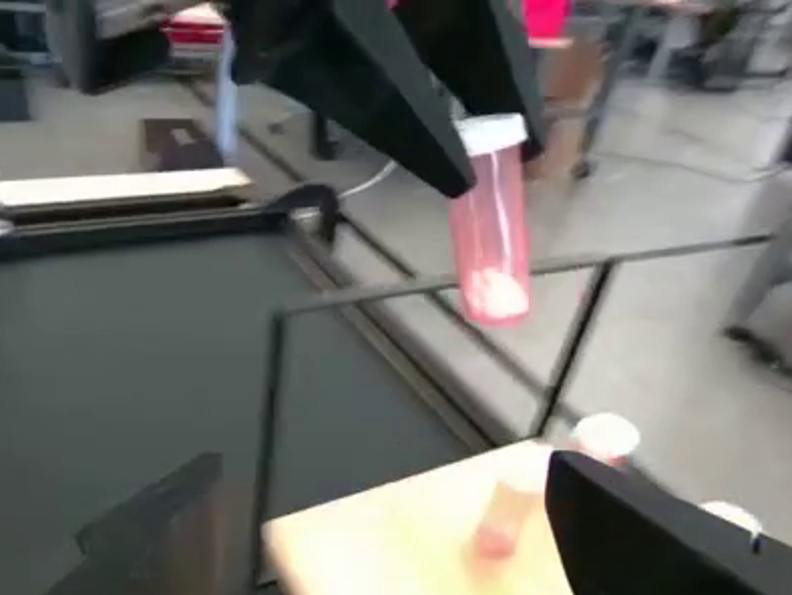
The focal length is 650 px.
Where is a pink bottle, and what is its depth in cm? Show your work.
Pixel: (493, 238)
Edge pixels: (483, 117), (494, 324)
Span in the image = sqrt((494 - 483)^2 + (324 - 117)^2) = 207 px
Actual span ≈ 6.2 cm
Depth = focal length * actual span / span in the image = 650 * 6.2 / 207 = 19.5 cm
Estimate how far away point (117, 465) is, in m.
0.427
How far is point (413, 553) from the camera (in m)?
0.343
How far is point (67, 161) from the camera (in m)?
2.948
